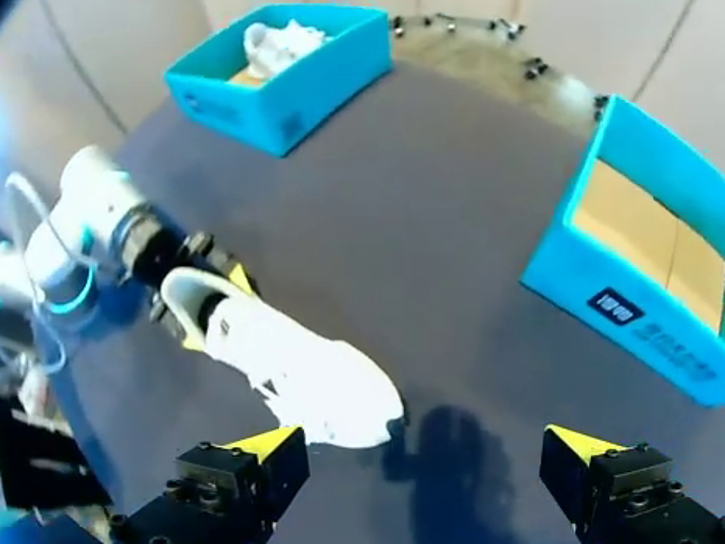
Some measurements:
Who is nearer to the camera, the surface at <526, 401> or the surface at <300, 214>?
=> the surface at <526, 401>
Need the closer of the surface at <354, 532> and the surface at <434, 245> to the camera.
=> the surface at <354, 532>
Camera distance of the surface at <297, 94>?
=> 44.7 centimeters
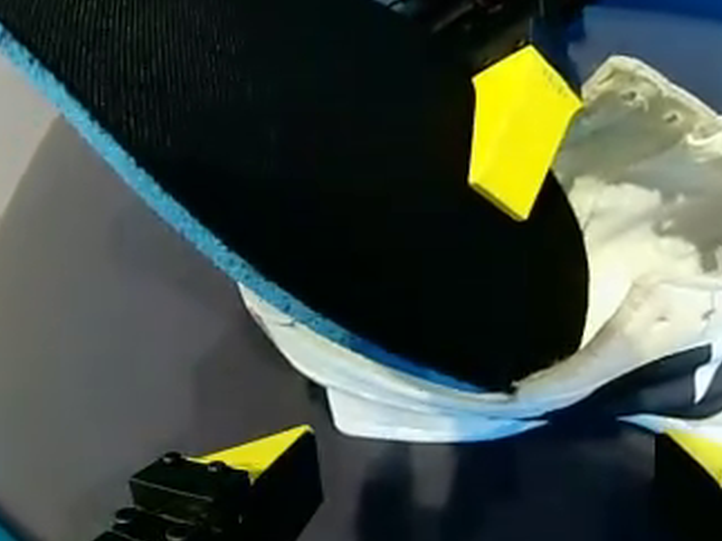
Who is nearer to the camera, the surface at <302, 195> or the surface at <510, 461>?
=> the surface at <302, 195>
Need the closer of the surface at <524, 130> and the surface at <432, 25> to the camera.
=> the surface at <524, 130>
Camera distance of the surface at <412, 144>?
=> 9.7 centimeters
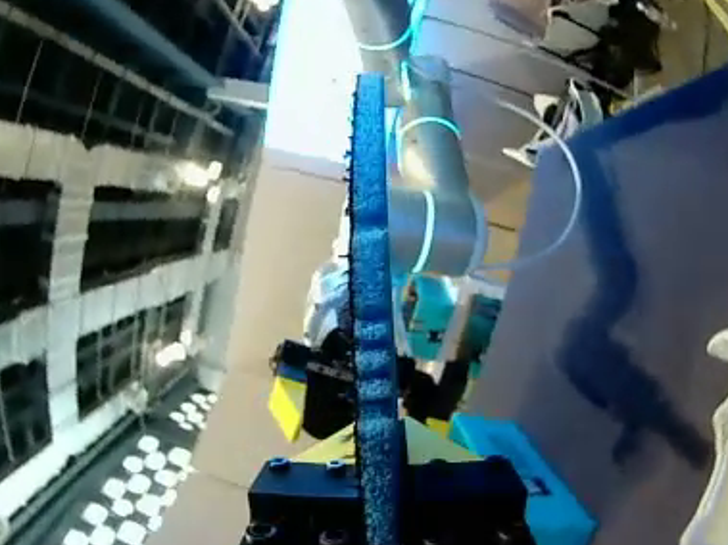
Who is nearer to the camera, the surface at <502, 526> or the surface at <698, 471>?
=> the surface at <502, 526>
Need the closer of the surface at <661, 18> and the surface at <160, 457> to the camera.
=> the surface at <661, 18>
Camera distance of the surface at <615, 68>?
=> 161.5 centimeters
